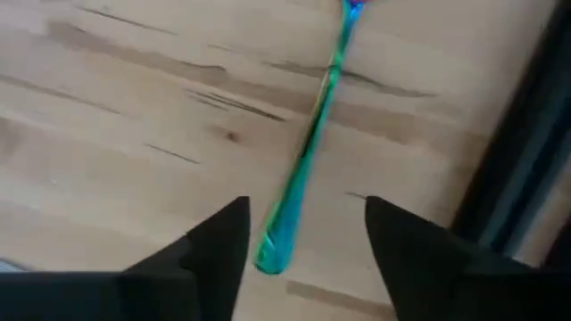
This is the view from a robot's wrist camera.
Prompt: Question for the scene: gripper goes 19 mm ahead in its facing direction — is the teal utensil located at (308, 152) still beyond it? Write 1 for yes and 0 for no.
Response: 1

